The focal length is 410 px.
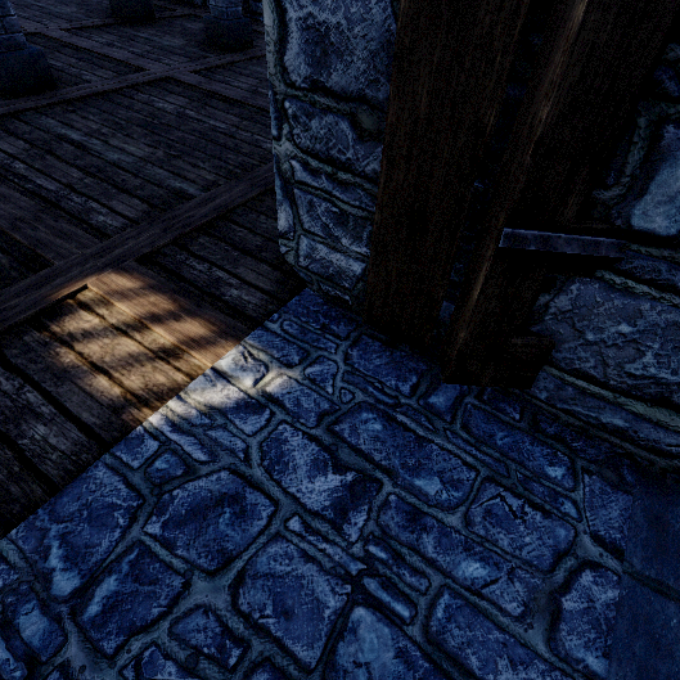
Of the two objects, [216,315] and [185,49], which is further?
[185,49]

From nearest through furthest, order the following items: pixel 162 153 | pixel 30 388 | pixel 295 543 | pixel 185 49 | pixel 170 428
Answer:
1. pixel 295 543
2. pixel 170 428
3. pixel 30 388
4. pixel 162 153
5. pixel 185 49

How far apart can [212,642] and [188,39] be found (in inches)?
330

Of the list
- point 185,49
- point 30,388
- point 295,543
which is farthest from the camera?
point 185,49

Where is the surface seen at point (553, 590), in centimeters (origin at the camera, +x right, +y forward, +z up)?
(79, 154, -92)

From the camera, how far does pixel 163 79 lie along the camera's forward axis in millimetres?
5286

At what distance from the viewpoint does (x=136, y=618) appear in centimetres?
146

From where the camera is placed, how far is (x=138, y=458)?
72.1 inches

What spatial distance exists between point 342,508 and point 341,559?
186mm

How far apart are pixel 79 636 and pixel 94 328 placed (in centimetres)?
148

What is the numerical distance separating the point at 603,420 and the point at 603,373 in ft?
0.94

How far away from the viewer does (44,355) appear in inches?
87.6

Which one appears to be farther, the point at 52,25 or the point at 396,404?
the point at 52,25

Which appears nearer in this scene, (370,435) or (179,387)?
(370,435)

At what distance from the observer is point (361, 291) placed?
224 centimetres

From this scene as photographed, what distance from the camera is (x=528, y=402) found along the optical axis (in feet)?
6.69

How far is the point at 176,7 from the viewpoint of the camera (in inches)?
331

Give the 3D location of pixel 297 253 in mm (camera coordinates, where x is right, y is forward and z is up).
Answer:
(-241, 2368, 505)

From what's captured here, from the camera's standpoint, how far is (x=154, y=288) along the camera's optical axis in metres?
2.56

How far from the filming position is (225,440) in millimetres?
1899

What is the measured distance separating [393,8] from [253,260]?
5.93ft

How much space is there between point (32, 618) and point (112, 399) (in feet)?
2.88

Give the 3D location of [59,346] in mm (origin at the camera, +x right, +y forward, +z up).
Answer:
(-1478, 2268, -25)
